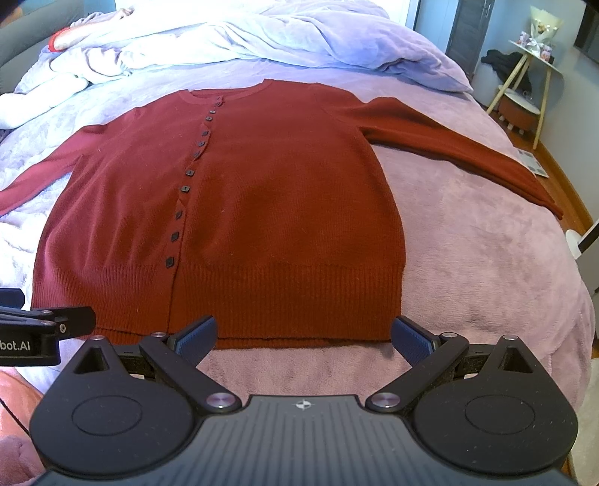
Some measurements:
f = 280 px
Between point [528, 370] and point [88, 265], the object deeper in the scene is point [88, 265].
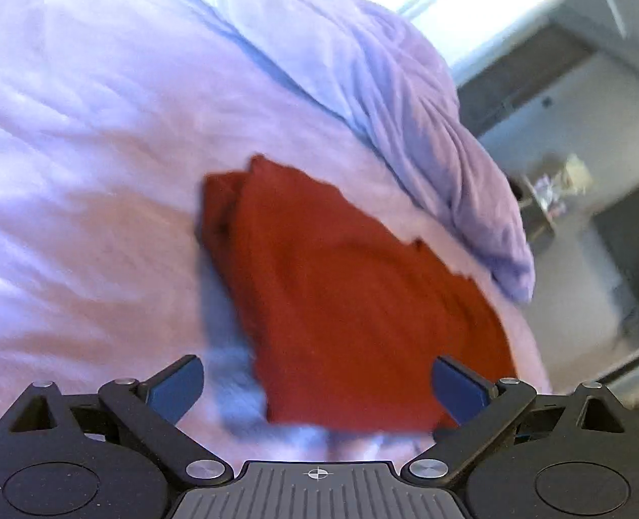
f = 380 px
Between point [562, 302] and point [430, 468], the object deeper in the scene is point [562, 302].
